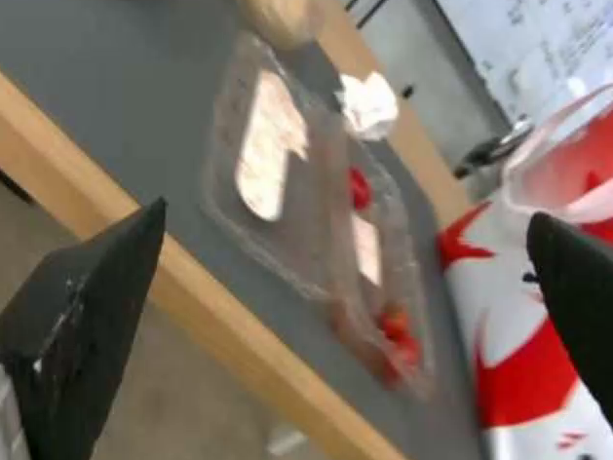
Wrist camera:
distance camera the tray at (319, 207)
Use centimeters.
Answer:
39 cm.
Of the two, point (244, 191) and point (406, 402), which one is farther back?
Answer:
Point (406, 402).
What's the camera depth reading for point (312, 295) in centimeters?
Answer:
32 cm.
